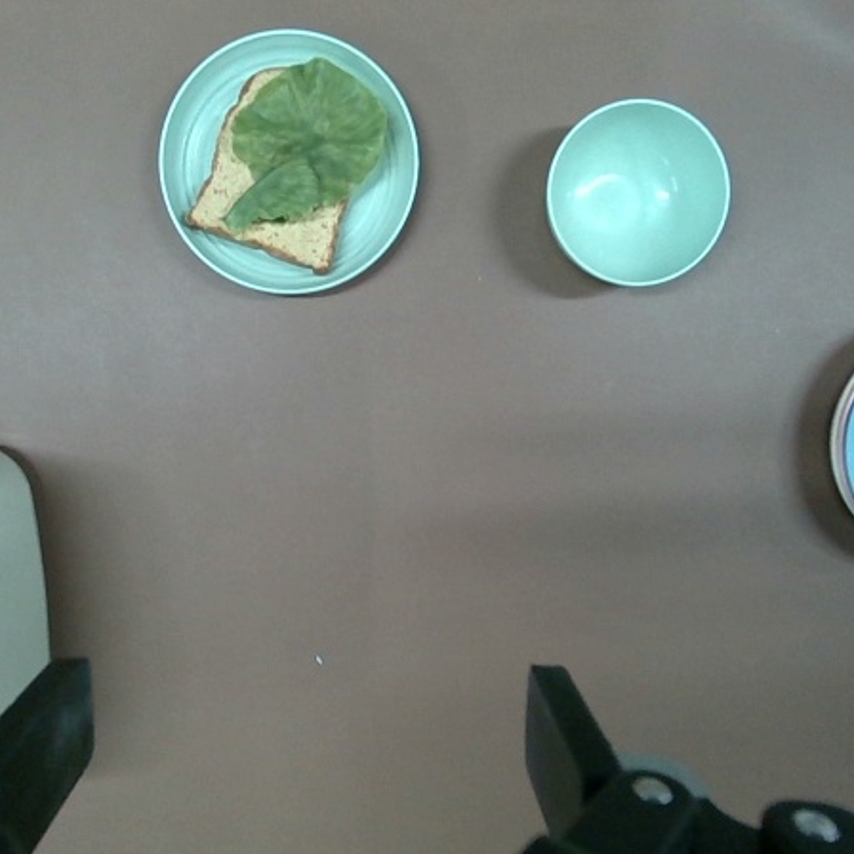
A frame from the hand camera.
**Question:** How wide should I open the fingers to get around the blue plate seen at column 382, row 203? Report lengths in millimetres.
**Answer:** 201 mm.

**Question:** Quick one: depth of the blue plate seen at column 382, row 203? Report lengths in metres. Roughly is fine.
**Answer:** 0.58 m.

